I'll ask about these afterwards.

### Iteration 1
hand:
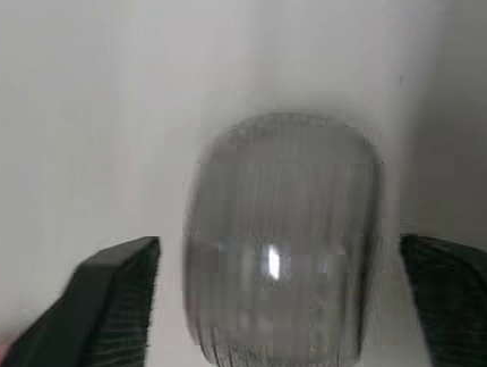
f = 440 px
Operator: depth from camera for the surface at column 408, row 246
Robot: 3.7in
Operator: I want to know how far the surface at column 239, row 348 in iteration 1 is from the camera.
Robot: 3.5in

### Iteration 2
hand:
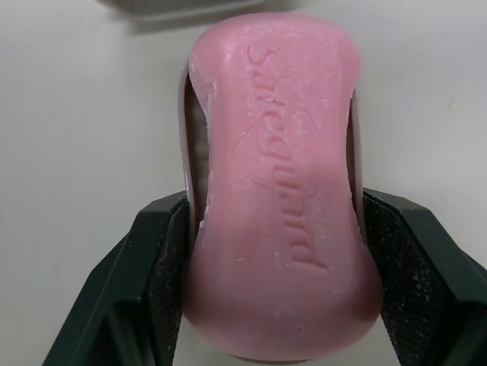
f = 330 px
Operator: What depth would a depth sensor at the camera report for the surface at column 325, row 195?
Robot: 3.0in

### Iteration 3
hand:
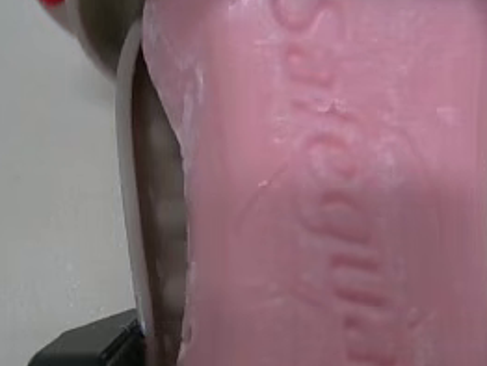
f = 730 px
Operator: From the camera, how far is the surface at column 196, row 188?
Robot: 3.1in
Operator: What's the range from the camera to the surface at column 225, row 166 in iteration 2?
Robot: 3.1in

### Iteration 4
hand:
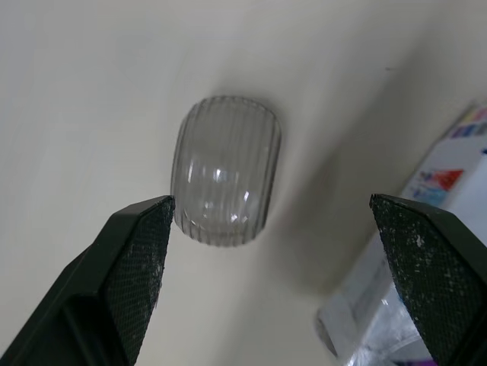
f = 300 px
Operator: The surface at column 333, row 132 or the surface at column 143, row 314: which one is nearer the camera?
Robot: The surface at column 143, row 314
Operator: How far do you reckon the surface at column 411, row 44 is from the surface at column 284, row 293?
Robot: 5.0in
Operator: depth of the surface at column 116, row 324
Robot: 2.3in
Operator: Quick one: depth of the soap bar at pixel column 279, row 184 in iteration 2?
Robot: 3.0in

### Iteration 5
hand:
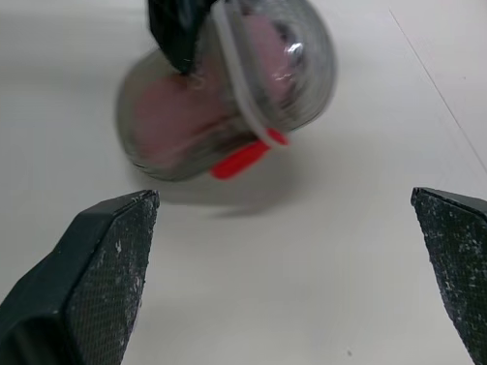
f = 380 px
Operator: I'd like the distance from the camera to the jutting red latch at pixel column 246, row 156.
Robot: 6.6in
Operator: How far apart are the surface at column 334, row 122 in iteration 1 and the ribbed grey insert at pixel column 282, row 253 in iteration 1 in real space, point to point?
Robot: 1.4in
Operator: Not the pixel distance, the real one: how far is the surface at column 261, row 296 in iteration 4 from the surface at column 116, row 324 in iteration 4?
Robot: 3.8in
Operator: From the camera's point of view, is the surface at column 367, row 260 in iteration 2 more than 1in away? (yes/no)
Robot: Yes
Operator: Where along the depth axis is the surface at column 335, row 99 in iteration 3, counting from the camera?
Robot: 3.1in
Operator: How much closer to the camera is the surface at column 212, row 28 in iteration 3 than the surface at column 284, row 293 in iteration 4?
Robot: 2.5in
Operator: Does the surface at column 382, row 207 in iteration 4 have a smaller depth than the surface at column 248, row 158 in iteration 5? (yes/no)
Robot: Yes
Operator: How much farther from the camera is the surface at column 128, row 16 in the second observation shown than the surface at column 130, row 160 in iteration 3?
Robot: 1.0in
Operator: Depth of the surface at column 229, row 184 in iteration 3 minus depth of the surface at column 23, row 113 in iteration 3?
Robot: -1.5in
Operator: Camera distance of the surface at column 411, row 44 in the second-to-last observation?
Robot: 5.1in
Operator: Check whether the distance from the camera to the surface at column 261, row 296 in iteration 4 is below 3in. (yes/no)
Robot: No
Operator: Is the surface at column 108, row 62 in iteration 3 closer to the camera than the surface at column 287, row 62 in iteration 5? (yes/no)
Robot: Yes
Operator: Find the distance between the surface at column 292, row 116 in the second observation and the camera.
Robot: 3.2in
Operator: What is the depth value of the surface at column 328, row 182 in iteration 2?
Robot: 3.0in
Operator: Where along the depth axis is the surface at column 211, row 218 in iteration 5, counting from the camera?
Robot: 7.2in
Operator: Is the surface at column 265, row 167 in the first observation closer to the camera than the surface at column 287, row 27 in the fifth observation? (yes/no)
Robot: Yes
